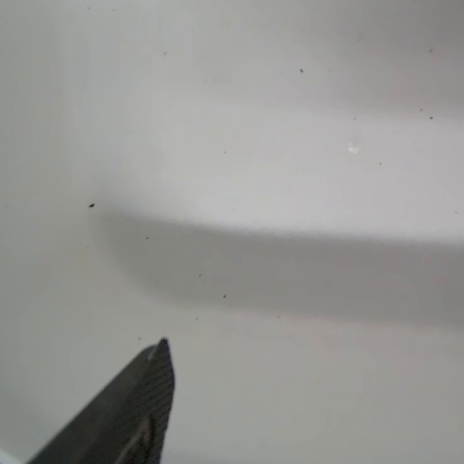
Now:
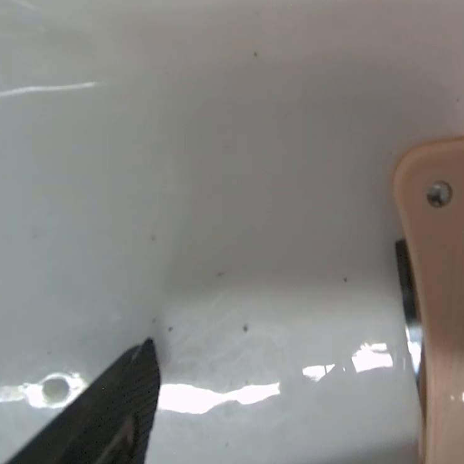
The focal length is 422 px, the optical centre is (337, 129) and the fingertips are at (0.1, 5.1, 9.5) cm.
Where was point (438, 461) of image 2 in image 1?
out of view
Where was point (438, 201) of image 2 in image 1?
out of view
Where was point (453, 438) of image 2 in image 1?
out of view
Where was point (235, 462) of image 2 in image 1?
[457, 227]
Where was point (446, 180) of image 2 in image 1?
out of view
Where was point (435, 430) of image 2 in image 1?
out of view
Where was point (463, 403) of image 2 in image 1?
out of view
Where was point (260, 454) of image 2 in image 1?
out of view
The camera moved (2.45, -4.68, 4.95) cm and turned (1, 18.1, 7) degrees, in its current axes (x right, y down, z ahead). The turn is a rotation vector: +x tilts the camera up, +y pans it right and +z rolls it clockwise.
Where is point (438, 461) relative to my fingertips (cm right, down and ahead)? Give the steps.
Match in image 1: out of view, so can't triangulate
Depth ≈ 10.3 cm
Right of the camera ≈ 2.5 cm
Down from the camera ≈ 7.6 cm
From the fingertips = (right, down, depth) − fingertips = (2.5, 7.6, 10.3) − (0.1, 5.1, 9.5) = (2.4, 2.5, 0.8) cm
Between the fingers? no
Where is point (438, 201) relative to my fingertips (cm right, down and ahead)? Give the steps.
Match in image 1: out of view, so can't triangulate
Depth ≈ 9.6 cm
Right of the camera = (x − centre x) × depth / focal length = (438 − 337) × 9.6 / 422 = 2.3 cm
Down from the camera = (y − centre y) × depth / focal length = (201 − 129) × 9.6 / 422 = 1.6 cm
From the fingertips = (right, down, depth) − fingertips = (2.3, 1.6, 9.6) − (0.1, 5.1, 9.5) = (2.2, -3.5, 0.1) cm
Between the fingers? no
